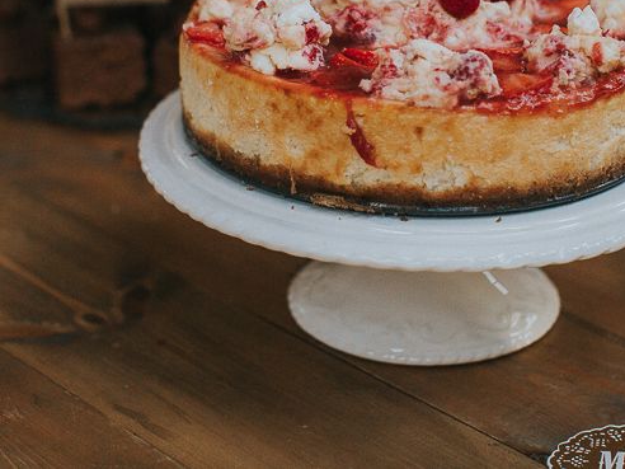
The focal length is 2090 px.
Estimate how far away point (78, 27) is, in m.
1.34
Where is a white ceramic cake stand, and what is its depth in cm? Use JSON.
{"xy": [435, 256], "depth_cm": 98.4}
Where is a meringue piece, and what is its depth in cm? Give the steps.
Pixel: (432, 75)
Edges: (361, 81), (497, 78)
Apparent span = sqrt((497 - 361)^2 + (81 - 78)^2) = 136 px
Real span: about 6.6 cm
Depth = focal length * real span / apparent span = 2090 * 6.6 / 136 = 101.4 cm
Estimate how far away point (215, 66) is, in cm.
104.3
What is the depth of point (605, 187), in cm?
104.5
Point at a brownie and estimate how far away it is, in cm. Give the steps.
Pixel: (99, 69)
Edges: (56, 80), (144, 57)
Apparent span = sqrt((144 - 56)^2 + (80 - 57)^2) = 91 px
Real span: about 5.8 cm
Depth = focal length * real span / apparent span = 2090 * 5.8 / 91 = 133.2 cm
